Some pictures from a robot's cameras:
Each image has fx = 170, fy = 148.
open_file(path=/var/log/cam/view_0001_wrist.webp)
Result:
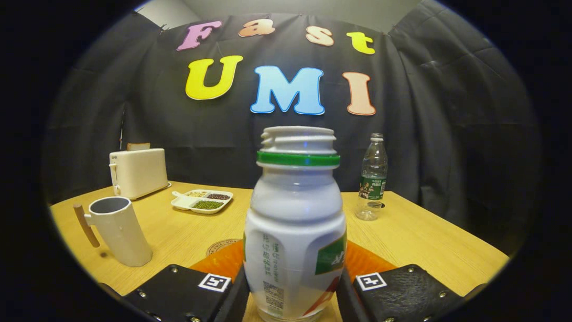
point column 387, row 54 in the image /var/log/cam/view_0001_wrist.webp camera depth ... 70.3 cm
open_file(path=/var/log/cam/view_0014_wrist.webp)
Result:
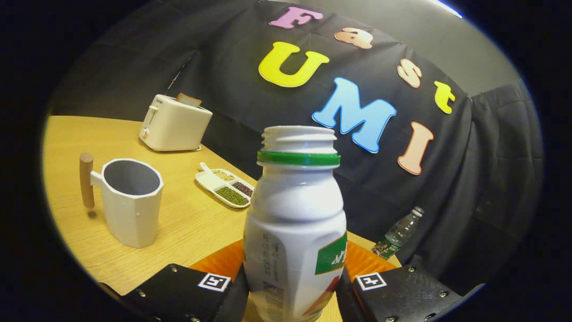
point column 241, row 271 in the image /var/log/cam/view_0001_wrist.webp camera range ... 7.9 cm
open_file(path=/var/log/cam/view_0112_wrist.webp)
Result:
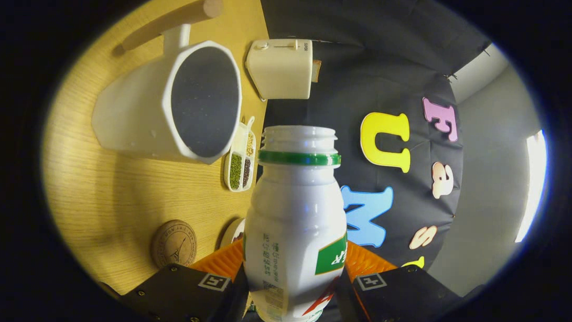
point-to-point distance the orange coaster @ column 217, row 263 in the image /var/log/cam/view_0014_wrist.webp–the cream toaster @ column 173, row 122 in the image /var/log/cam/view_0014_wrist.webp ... 42.0 cm
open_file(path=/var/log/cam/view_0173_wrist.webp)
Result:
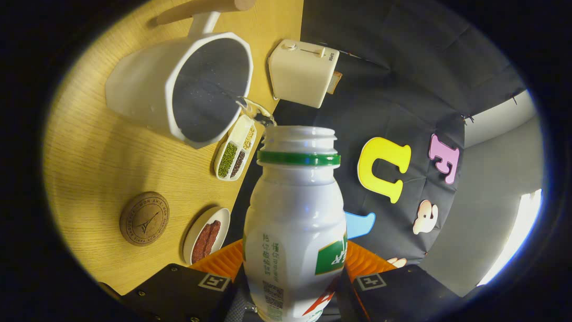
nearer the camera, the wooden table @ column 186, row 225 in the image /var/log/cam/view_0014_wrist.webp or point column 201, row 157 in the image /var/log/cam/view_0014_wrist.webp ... the wooden table @ column 186, row 225 in the image /var/log/cam/view_0014_wrist.webp
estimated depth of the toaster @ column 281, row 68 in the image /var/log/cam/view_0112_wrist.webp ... 31.9 cm
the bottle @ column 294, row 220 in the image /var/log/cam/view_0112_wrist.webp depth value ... 6.8 cm
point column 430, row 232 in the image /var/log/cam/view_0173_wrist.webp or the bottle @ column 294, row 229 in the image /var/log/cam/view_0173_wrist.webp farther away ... point column 430, row 232 in the image /var/log/cam/view_0173_wrist.webp
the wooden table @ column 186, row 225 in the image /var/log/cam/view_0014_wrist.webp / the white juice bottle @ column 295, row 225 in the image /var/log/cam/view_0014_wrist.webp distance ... 22.2 cm
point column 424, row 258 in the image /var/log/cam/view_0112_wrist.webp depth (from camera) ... 59.0 cm
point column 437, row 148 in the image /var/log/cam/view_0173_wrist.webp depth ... 63.5 cm
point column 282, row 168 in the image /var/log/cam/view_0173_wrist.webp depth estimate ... 7.4 cm
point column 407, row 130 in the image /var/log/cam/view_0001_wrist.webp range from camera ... 70.8 cm
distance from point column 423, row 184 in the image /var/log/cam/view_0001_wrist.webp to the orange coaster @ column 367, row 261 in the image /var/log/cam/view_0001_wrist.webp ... 90.3 cm
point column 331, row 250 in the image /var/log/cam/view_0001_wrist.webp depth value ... 6.8 cm
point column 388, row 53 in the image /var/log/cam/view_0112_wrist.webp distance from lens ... 63.3 cm
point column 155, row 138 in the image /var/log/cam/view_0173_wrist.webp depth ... 14.5 cm
